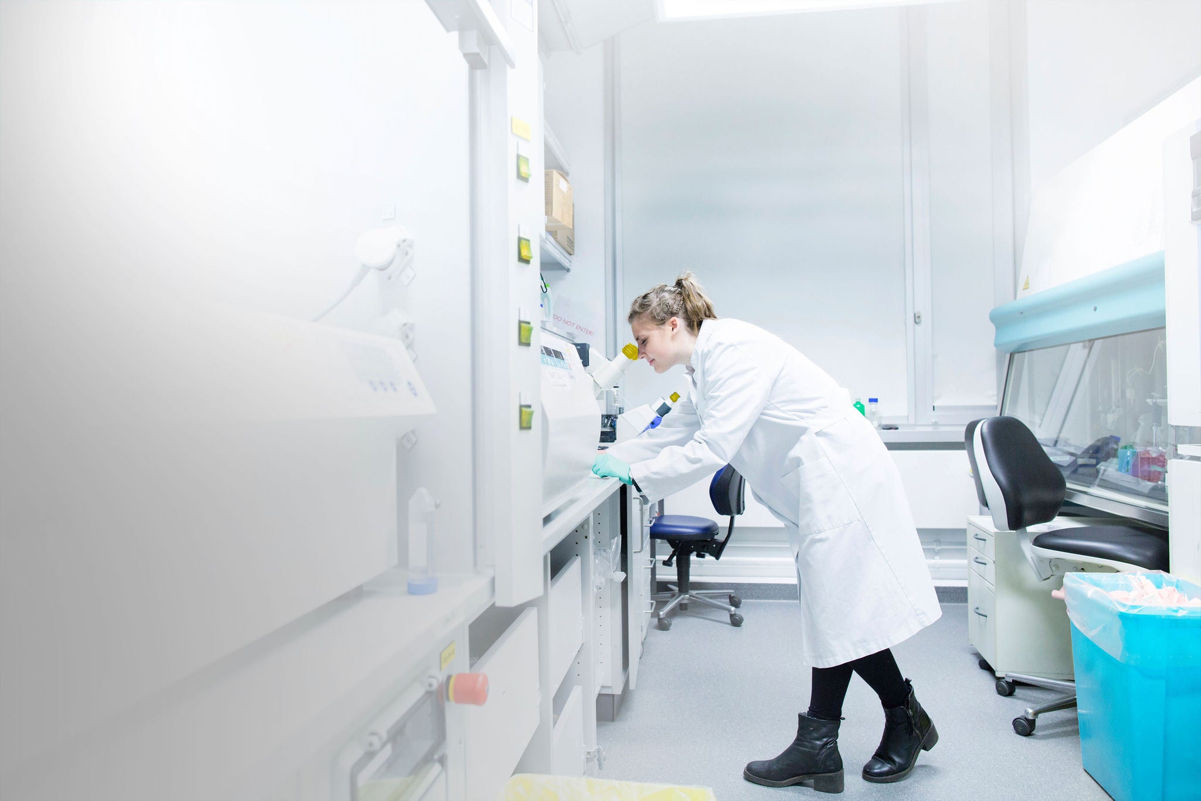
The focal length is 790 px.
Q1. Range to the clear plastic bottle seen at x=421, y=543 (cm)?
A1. That's 135.2 cm.

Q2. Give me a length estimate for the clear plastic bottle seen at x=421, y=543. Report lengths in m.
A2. Estimated 0.184 m.

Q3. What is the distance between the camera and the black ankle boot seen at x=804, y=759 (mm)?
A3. I'd say 2184 mm.

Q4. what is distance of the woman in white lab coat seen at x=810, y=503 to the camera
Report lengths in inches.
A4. Close to 85.0 in.

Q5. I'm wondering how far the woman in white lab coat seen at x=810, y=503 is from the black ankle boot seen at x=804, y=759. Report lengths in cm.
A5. Close to 70.9 cm.

